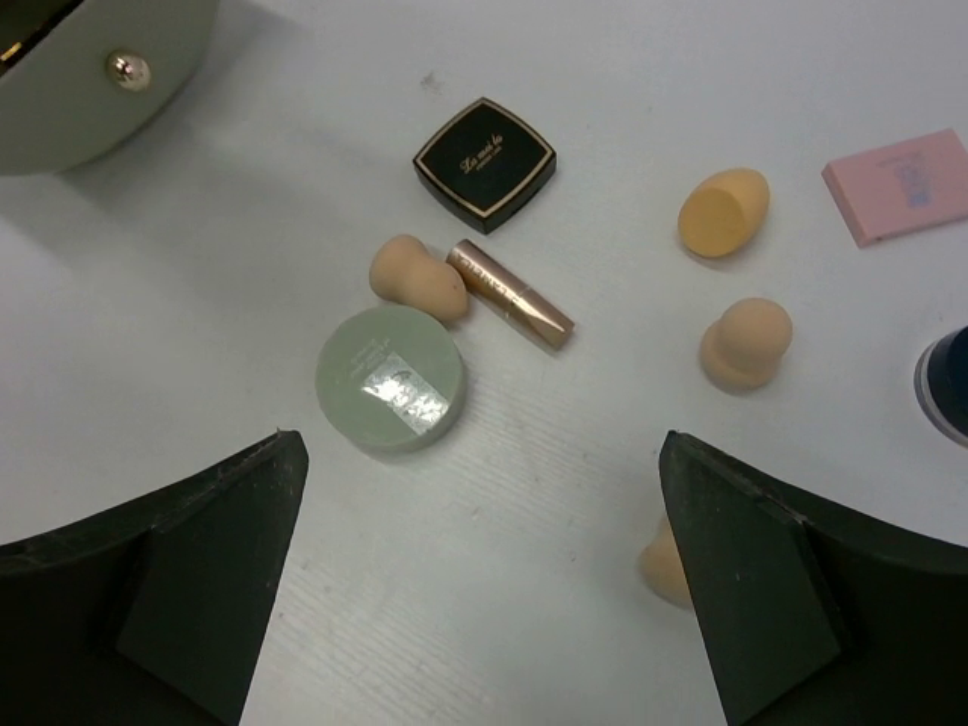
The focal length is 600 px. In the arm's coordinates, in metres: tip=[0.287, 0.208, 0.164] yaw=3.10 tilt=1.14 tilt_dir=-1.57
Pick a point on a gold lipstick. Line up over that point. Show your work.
Gold lipstick: at (486, 276)
Spot straight below the gripper: (510, 492)
Gap right in the image ≈ -0.011 m
Gap up in the image ≈ 0.116 m
Image right, in the arm's axes = (cos(yaw), sin(yaw)) = (cos(3.10), sin(3.10)) = (-0.999, 0.042)
Image up, in the arm's axes = (-sin(yaw), cos(yaw)) = (-0.042, -0.999)
Move = gap right × image right + gap up × image up = -0.011 × (-0.999, 0.042) + 0.116 × (-0.042, -0.999) = (0.006, -0.116) m
Target = tip + move = (0.287, 0.208) + (0.006, -0.116) = (0.293, 0.092) m
Length of the move = √(0.006² + (-0.116)²) = 0.116 m
Lined up to begin with (within 0.02 m)? 0.116 ≥ 0.02, so no
